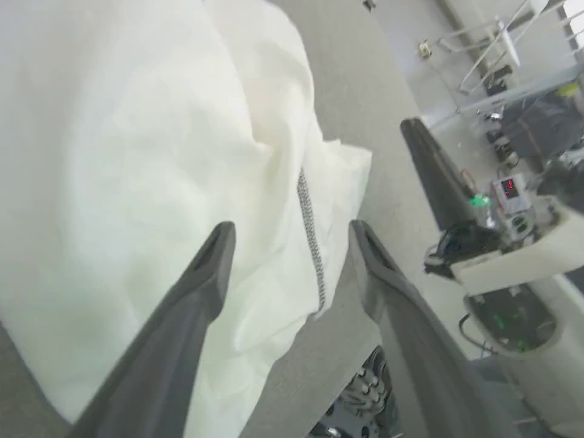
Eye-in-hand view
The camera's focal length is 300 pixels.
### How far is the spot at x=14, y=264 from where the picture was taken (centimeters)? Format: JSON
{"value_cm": 11.1}

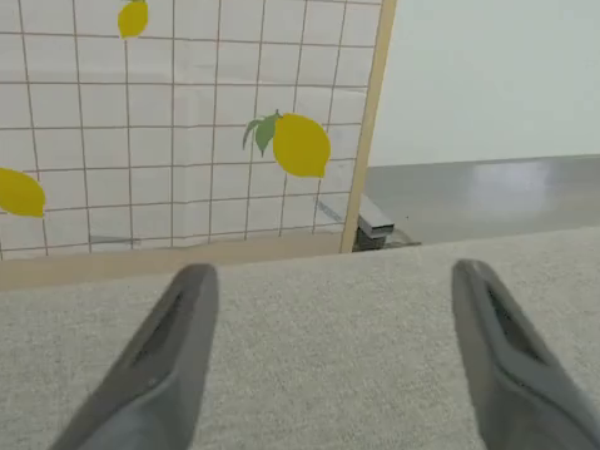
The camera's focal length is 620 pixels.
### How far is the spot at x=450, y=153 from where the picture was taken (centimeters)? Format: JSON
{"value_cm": 111.9}

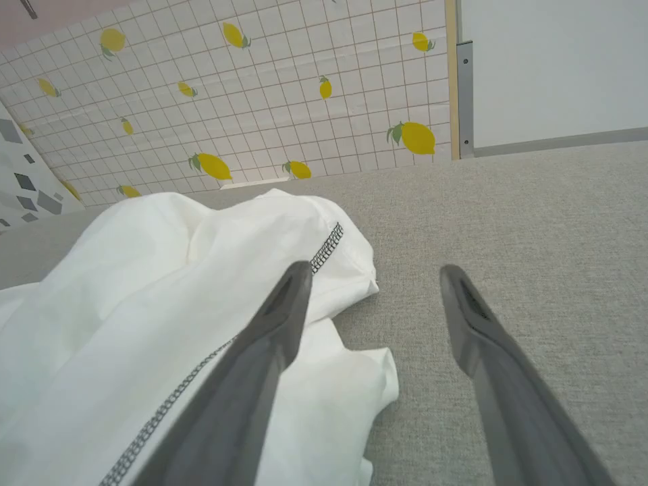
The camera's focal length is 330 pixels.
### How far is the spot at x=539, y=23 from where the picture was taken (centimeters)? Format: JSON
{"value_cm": 73.3}

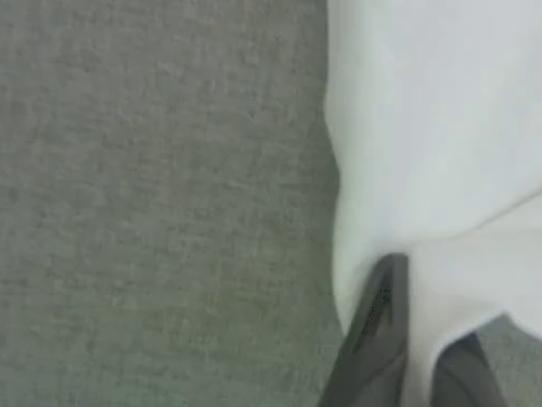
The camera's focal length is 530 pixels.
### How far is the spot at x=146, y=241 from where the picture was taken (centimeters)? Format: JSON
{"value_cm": 12.3}

